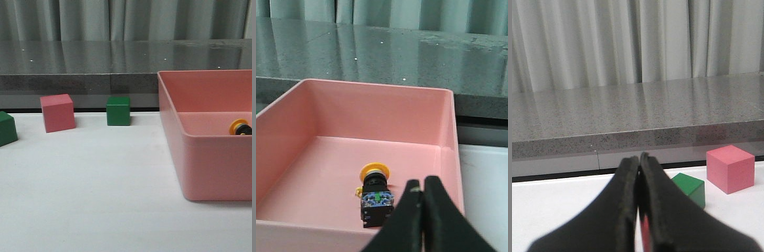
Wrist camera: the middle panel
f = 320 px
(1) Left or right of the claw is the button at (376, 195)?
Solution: It's left for the button at (376, 195).
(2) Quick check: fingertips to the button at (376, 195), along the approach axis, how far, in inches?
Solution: I'd say 8.5 inches.
